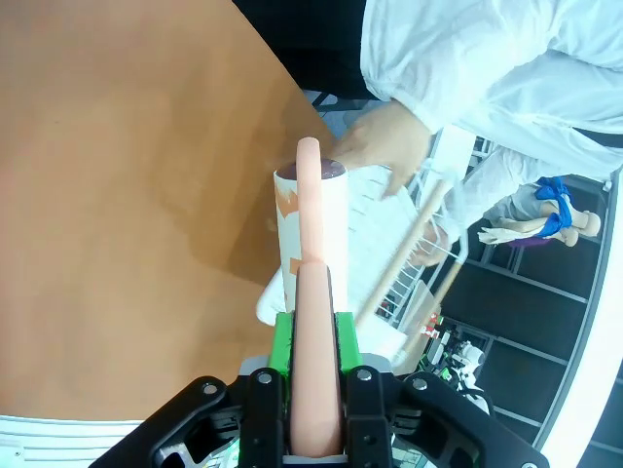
Query: Judging from the image, how far is pixel 144,328 from pixel 53,434? (Unit: mm) Return JSON.
Result: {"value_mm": 282}
Query: Judging from the image, how far is pixel 161,170 from pixel 488,374? (Unit: mm) Return JSON.
Result: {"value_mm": 4806}
Query: Judging from the image, how far is pixel 460,285 from pixel 577,289? (Unit: mm) Return JSON.
Result: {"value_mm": 1706}
